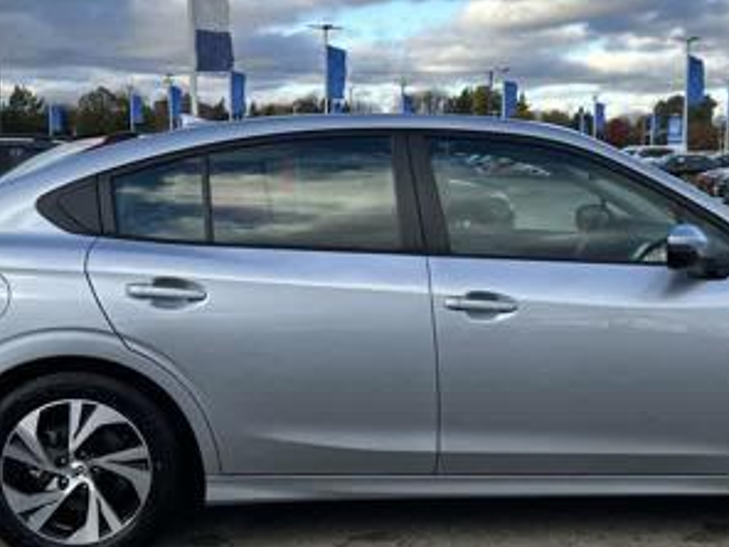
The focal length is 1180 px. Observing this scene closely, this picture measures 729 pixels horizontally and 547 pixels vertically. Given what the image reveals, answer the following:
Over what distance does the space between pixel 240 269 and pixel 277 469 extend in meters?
0.71

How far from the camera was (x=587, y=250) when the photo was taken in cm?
415

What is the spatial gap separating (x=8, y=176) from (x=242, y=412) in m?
1.36

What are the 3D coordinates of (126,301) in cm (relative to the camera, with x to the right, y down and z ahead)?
(-80, 10, 405)

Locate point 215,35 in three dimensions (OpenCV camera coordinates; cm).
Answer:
(-352, -566, 2874)

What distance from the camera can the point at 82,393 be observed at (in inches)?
160

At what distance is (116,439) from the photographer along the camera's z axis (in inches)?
161

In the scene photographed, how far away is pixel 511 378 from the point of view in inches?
157

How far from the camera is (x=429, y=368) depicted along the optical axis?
4.00 metres

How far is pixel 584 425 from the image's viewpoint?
13.2ft

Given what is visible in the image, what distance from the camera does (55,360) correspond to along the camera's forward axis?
13.5 ft

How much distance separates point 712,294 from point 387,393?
3.89 ft

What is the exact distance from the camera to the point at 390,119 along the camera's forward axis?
173 inches

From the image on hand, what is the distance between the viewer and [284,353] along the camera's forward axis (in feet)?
13.2

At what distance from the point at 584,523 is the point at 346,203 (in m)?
1.57

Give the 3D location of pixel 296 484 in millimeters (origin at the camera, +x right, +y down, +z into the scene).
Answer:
(-236, 742, 4152)

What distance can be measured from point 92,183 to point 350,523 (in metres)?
1.62

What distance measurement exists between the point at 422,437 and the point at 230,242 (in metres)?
0.96
